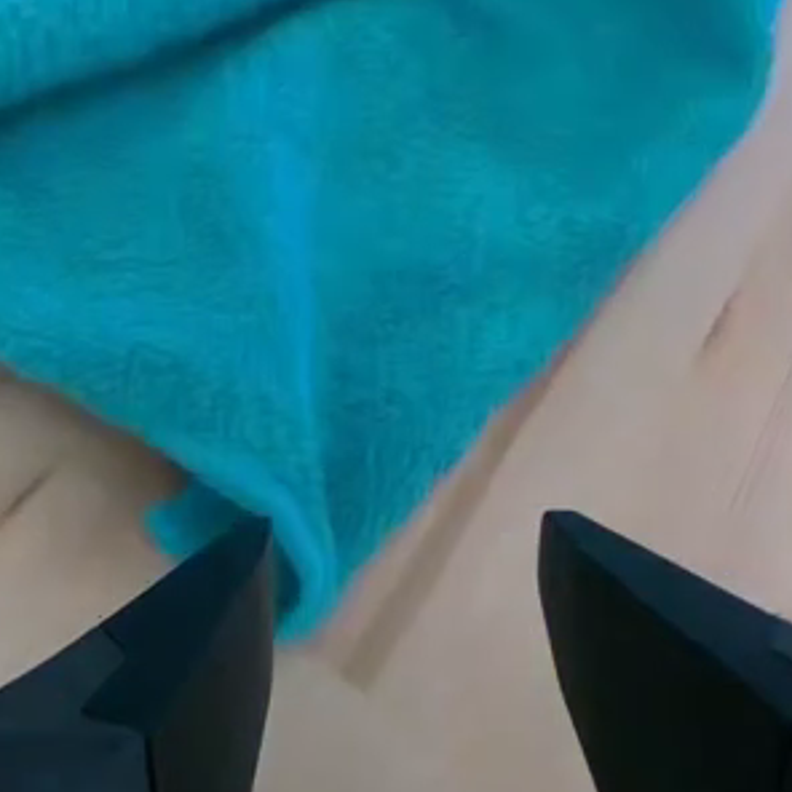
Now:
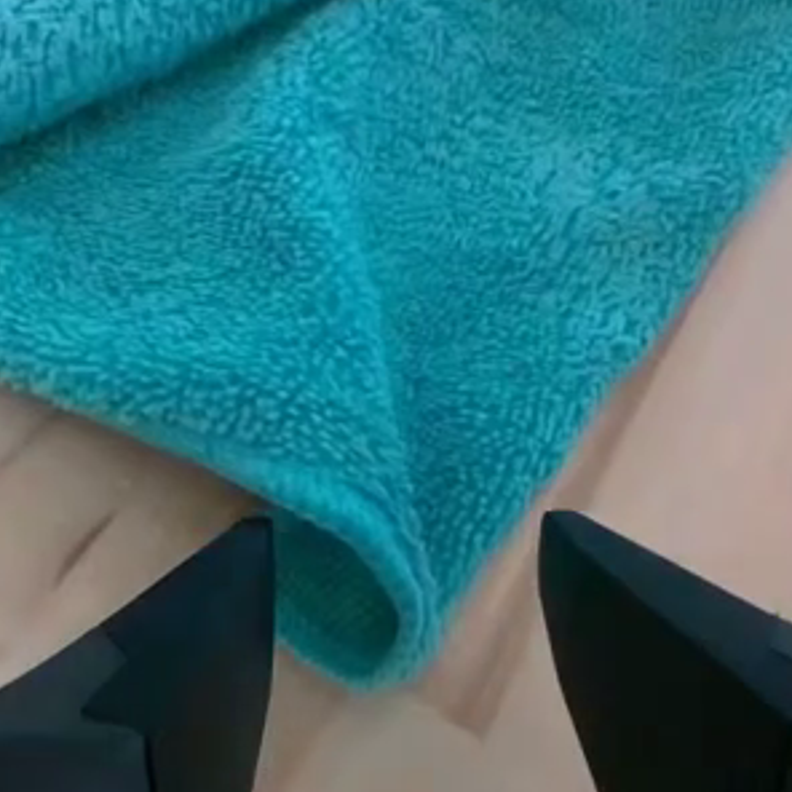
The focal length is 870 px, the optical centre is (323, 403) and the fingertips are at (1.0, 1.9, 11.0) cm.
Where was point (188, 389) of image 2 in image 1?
[134, 371]
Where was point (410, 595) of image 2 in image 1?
[314, 567]
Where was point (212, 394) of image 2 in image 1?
[155, 379]
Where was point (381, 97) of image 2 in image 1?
[334, 111]
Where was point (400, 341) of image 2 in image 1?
[329, 338]
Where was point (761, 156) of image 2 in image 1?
[661, 202]
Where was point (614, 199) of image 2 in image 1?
[530, 228]
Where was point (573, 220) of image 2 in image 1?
[493, 244]
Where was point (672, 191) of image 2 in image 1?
[581, 226]
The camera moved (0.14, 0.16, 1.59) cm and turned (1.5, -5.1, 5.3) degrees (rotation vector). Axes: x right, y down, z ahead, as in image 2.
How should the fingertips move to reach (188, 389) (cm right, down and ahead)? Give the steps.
Same point in image 1: (134, 371)
Lens distortion: small
Without the rotation = (134, 371) rotated by (-1.5, 5.1, -5.3) degrees = (213, 408)
Shift in x = 213 - 188 = 25 px
Pixels from centre = 213 - 323 = -110 px
Depth = (focal length · move right - pixels from centre · move ahead) / shift = (870 · 0.14 - (-110) · 1.59) / 25 = (121.8 - (-174.9)) / 25 = 296.7 / 25 = 11.9 cm
Right of the camera = (x - centre x) · depth / focal length = (188 - 323) · 11.9 / 870 = -1.8 cm
Down from the camera = (y - centre y) · depth / focal length = (389 - 403) · 11.9 / 870 = -0.2 cm
Offset = (right, down, depth) - fingertips = (-1.8, -0.2, 11.9) - (1.0, 1.9, 11.0) = (-2.8, -2.1, 0.9) cm
Would closing now pinch that exact spot? no
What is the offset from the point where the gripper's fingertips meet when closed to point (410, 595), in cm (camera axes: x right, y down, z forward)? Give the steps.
Same point in image 1: (314, 567)
Lens distortion: small
Without the rotation = (314, 567) rotated by (-1.5, 5.1, -5.3) degrees = (408, 588)
Shift in y = 588 - 595 = -7 px, too small to triangulate
Depth by eye ≈ 10.8 cm
Right of the camera = (x - centre x) · depth / focal length = (410 - 323) · 10.8 / 870 = 1.1 cm
Down from the camera = (y - centre y) · depth / focal length = (595 - 403) · 10.8 / 870 = 2.4 cm
Offset = (right, down, depth) - fingertips = (1.1, 2.4, 10.8) - (1.0, 1.9, 11.0) = (0.1, 0.5, -0.2) cm
Would closing now pinch that exact spot? yes
